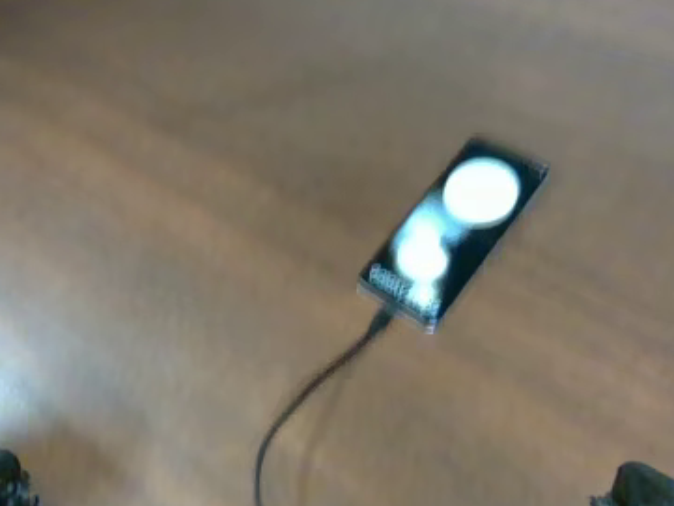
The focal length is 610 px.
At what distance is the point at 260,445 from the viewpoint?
1.331 feet

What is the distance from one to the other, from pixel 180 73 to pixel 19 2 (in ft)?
0.915

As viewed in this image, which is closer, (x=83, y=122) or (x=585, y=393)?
(x=585, y=393)

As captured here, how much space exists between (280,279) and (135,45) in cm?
34.8

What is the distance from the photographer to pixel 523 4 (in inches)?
23.26

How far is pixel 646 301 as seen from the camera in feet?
1.377

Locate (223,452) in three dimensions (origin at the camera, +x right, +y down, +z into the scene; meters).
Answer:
(-0.077, 0.136, 0.407)

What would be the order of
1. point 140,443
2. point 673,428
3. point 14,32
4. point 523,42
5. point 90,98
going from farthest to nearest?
point 14,32 → point 90,98 → point 523,42 → point 140,443 → point 673,428

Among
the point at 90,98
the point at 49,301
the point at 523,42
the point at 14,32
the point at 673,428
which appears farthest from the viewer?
the point at 14,32

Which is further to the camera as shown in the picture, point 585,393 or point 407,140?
point 407,140

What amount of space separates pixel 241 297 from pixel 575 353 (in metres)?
0.243

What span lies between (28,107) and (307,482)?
19.19 inches

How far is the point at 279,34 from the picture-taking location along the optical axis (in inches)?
24.52

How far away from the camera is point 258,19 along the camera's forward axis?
0.640 meters

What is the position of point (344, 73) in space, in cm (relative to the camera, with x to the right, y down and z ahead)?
(0.7, -17.0, 57.9)

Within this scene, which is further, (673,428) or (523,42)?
(523,42)

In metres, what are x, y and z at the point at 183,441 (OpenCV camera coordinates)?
(-0.106, 0.131, 0.415)

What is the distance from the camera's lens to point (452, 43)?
578 millimetres

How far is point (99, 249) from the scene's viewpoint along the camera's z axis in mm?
513

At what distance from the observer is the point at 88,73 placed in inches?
25.07

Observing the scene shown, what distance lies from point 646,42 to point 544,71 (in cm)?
9.4

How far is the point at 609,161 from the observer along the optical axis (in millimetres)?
483

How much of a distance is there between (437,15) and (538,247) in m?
0.277
